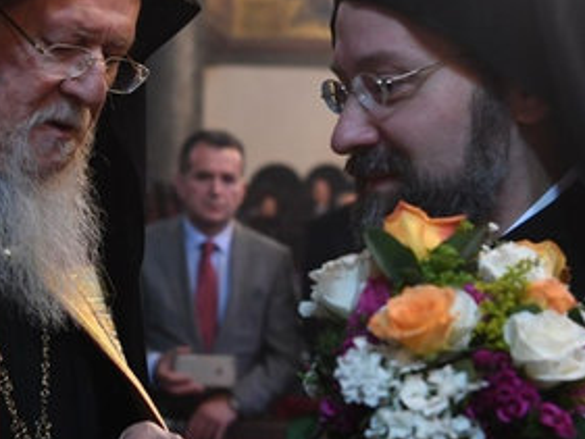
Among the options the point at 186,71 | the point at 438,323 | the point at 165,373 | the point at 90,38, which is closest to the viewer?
the point at 438,323

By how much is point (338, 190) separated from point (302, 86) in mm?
5159

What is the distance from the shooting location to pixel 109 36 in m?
2.63

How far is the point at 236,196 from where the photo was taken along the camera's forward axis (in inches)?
265

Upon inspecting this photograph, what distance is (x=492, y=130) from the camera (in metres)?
2.24

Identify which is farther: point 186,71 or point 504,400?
point 186,71

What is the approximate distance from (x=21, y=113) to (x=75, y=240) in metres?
0.27

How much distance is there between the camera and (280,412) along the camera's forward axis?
20.8 feet

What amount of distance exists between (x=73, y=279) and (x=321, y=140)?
56.6 ft

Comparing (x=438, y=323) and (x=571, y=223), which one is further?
(x=571, y=223)

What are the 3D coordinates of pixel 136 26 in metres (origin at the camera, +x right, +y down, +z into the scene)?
(-0.30, -0.37, 2.92)

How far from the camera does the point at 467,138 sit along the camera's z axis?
224 cm

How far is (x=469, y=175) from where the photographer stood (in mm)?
2234

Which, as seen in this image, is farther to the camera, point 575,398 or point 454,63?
point 454,63

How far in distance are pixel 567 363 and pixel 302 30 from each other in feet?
60.7

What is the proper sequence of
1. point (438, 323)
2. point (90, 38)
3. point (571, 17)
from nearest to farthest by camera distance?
point (438, 323) → point (571, 17) → point (90, 38)

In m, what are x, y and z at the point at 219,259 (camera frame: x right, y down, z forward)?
(-0.32, 0.17, 6.75)

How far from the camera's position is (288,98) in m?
19.9

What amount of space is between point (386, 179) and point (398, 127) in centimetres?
9

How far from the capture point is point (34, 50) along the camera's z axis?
100 inches

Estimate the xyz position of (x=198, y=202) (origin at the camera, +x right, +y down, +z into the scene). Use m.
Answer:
(-0.41, -0.07, 6.70)

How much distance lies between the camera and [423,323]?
1.69 m

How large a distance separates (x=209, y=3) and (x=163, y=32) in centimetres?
1565
